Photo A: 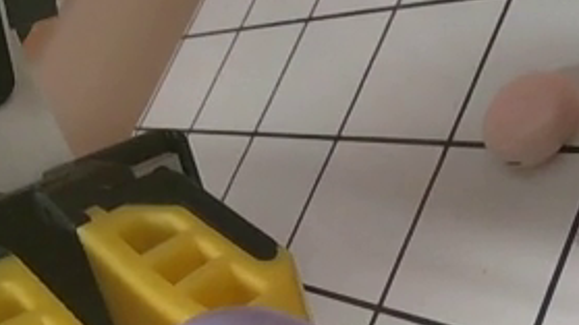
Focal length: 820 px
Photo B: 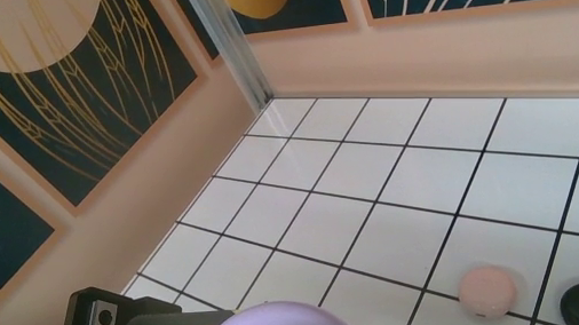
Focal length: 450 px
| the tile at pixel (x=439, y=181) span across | 0.092 m |
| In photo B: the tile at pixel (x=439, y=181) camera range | 0.544 m |
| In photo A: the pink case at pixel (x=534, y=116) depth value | 0.392 m |
